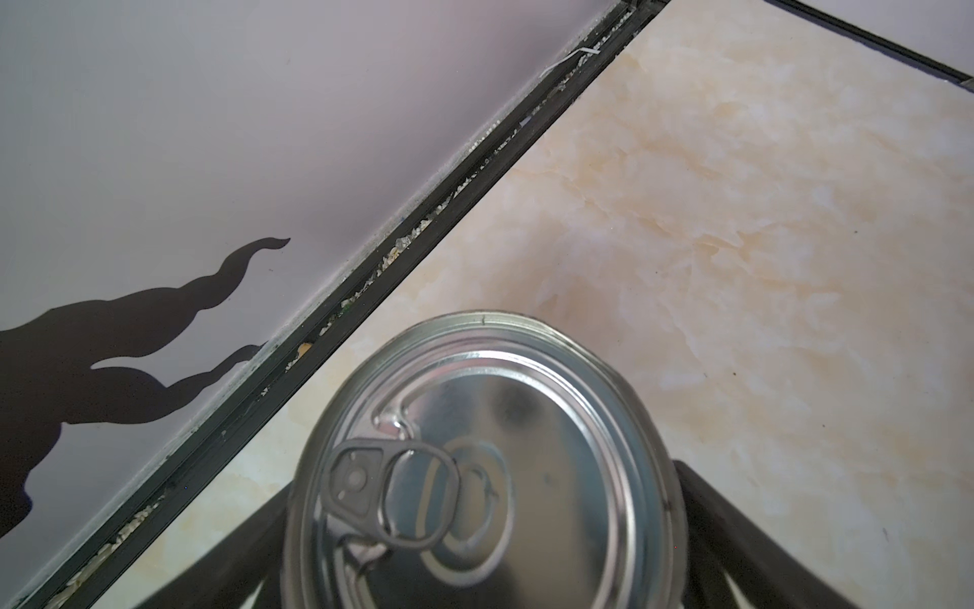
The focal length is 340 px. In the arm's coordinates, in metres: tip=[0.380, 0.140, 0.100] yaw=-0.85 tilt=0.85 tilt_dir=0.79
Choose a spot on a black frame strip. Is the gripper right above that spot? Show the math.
Black frame strip: at (888, 47)
Going straight down, the gripper lands at: (501, 463)
Error right in the picture ≈ 0.301 m
Error up in the picture ≈ 0.270 m
Picture right, in the arm's axes = (cos(yaw), sin(yaw)) = (cos(-0.85), sin(-0.85)) = (0.660, -0.751)
Picture up, in the arm's axes = (-sin(yaw), cos(yaw)) = (0.751, 0.660)
Move = error right · picture right + error up · picture up = 0.301 · (0.660, -0.751) + 0.270 · (0.751, 0.660) = (0.401, -0.048) m
Goal = tip + move = (0.380, 0.140) + (0.401, -0.048) = (0.781, 0.092) m
Length of the move = √(0.401² + (-0.048)²) = 0.404 m
Lined up (within 0.02 m)? 0.404 ≥ 0.02, so no
